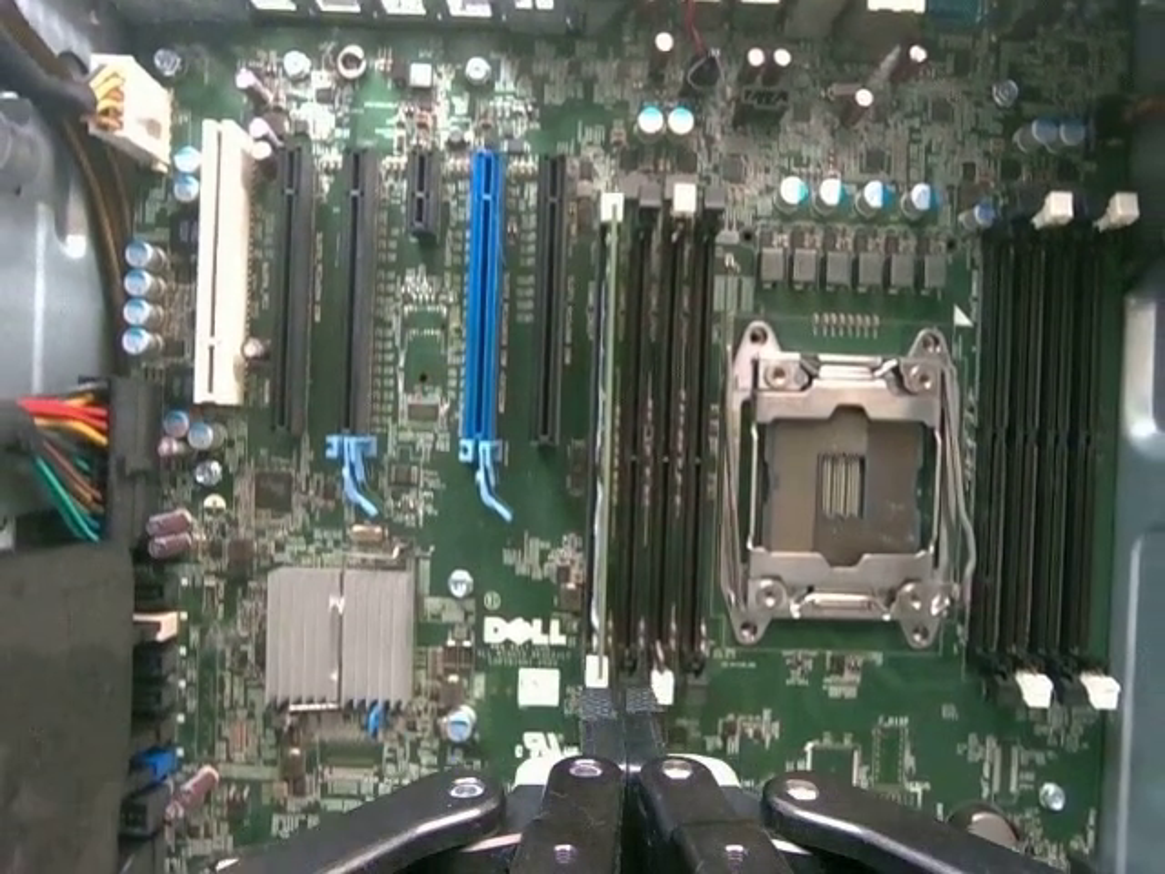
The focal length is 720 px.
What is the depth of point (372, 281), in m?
0.23
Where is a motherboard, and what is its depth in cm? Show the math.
Pixel: (665, 354)
Opposite edges: (163, 438), (1112, 430)
Apparent size = sqrt((1112 - 163)^2 + (438 - 430)^2) = 949 px
Actual size ≈ 30.4 cm
Depth = focal length * actual size / apparent size = 720 * 30.4 / 949 = 23.1 cm
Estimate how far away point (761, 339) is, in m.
0.23
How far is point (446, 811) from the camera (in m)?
0.09
